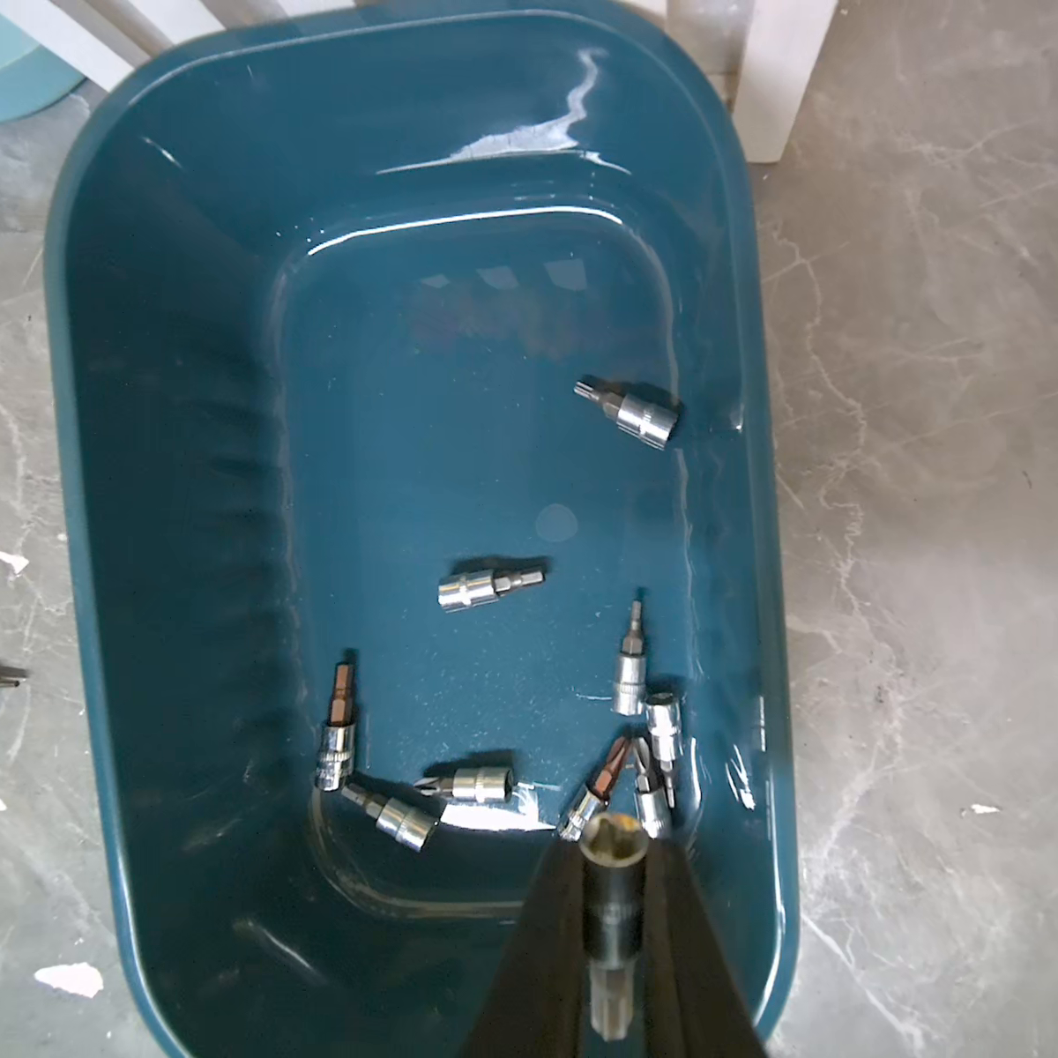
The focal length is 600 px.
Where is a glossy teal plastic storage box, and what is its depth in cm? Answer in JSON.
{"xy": [393, 214], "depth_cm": 19.3}
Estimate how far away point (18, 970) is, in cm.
22.4
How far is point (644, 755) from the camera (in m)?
0.198
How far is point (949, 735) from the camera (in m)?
0.197
